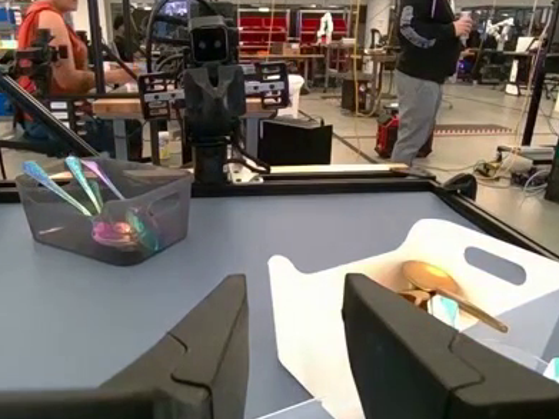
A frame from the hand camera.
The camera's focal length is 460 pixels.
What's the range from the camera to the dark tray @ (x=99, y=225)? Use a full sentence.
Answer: The photo places the dark tray @ (x=99, y=225) at a depth of 19.6 inches.
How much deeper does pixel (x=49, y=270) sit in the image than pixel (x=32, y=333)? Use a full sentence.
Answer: The depth of pixel (x=49, y=270) minus the depth of pixel (x=32, y=333) comes out to 4.5 inches.
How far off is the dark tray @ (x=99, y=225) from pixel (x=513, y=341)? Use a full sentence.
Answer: As the crow flies, pixel (x=513, y=341) to the dark tray @ (x=99, y=225) is 16.0 inches.
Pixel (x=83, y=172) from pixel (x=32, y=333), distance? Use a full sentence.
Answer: The distance from pixel (x=83, y=172) to pixel (x=32, y=333) is 11.0 inches.
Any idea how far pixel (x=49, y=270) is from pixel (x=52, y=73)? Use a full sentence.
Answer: The Euclidean distance from pixel (x=49, y=270) to pixel (x=52, y=73) measures 74.2 inches.
